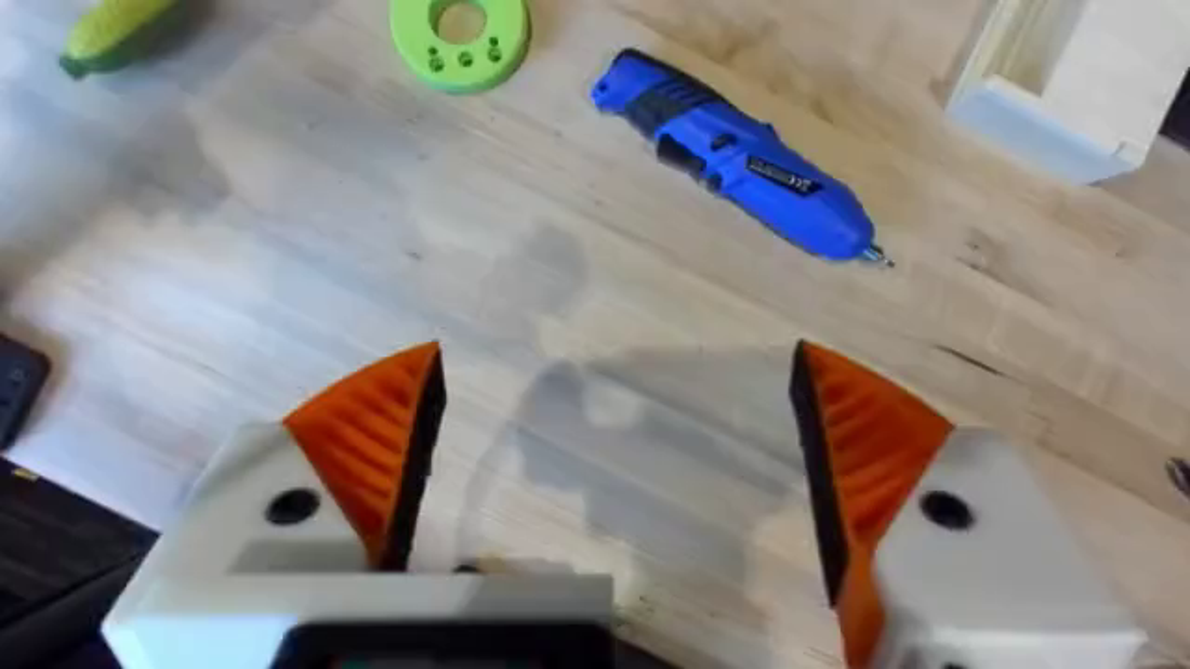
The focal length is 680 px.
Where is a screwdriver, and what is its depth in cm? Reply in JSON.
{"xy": [735, 153], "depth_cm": 42.8}
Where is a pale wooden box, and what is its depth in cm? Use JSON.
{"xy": [1070, 84], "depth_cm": 42.8}
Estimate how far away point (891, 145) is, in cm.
47.5
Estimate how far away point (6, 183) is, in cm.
44.9
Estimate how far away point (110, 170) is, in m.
0.451
